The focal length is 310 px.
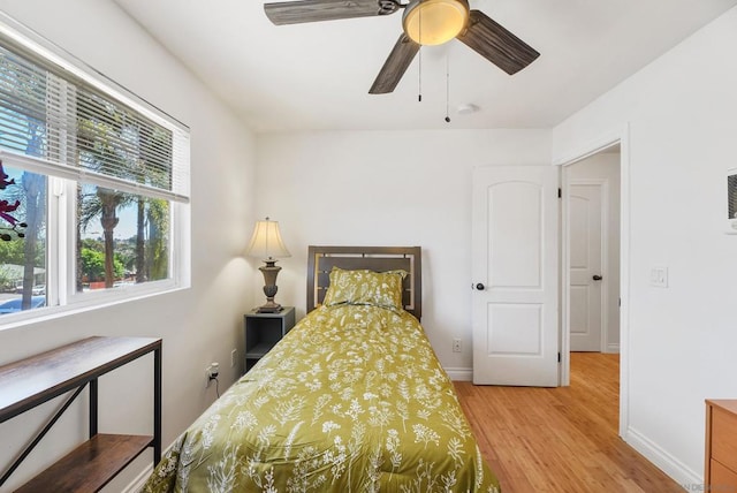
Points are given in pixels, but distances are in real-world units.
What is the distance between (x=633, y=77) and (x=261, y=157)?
3126mm

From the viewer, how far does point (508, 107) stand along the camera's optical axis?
260 cm

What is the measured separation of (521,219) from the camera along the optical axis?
9.62 ft

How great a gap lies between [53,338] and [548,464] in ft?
8.64

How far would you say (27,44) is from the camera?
116 centimetres

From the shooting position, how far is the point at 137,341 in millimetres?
1354

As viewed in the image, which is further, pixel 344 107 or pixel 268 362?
pixel 344 107

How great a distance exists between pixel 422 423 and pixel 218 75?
2.44 m

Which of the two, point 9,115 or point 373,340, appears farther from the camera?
point 373,340

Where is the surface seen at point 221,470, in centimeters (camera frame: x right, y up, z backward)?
(-52, -80, -109)

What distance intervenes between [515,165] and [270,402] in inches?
115

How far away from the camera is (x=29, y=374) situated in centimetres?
97

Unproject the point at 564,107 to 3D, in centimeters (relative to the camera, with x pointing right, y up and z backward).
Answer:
(165, 117, -258)

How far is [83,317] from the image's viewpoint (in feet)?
4.41

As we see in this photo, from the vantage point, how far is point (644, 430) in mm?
1958

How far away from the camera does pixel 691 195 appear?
1.68 metres

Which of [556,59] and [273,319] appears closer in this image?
[556,59]

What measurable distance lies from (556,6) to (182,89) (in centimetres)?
220

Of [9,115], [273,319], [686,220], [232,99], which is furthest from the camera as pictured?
[273,319]

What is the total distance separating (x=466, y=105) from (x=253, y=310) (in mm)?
2616

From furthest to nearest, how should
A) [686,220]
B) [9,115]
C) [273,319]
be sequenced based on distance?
[273,319], [686,220], [9,115]

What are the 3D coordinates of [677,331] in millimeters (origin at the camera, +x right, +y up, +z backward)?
(1760, -482, -1744)

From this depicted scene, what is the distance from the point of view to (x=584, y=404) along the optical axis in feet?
8.50
